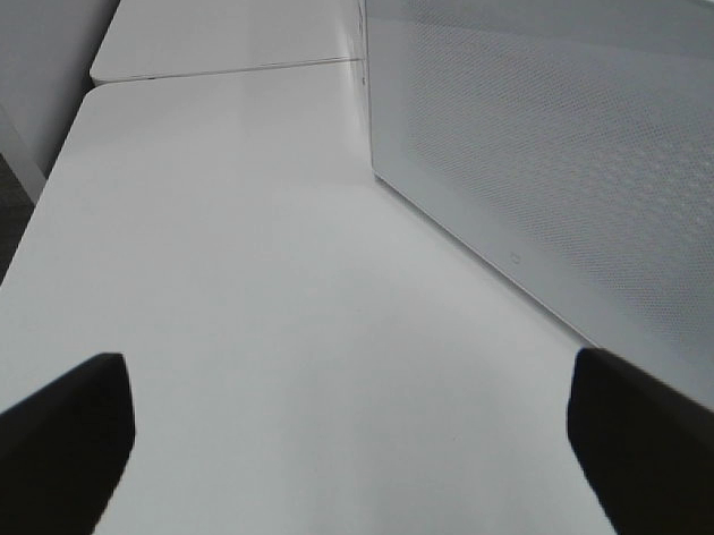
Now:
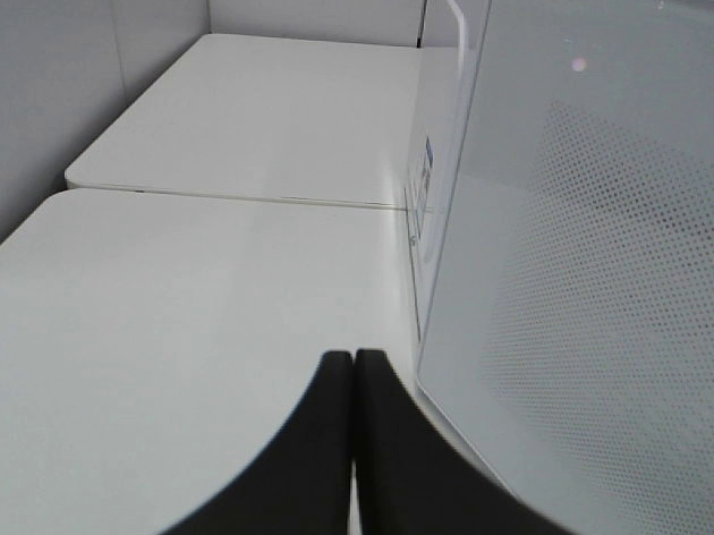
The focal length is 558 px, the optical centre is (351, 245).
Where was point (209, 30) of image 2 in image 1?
out of view
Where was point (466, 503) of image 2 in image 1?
on the gripper
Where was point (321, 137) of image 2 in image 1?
[284, 9]
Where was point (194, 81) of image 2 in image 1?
out of view
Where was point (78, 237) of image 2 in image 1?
[119, 120]
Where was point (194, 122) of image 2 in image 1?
[176, 14]
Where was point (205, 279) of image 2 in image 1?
[220, 134]
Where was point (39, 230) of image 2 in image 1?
[88, 120]
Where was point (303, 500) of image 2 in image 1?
on the gripper
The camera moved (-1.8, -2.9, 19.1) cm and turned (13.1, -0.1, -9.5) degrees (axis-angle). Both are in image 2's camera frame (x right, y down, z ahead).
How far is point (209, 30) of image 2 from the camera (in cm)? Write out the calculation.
Match in image 1: out of view, so can't triangulate
Depth ≈ 98.0 cm
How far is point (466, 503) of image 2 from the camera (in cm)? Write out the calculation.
Match in image 1: it moves with the camera, so can't triangulate
Depth ≈ 6.6 cm
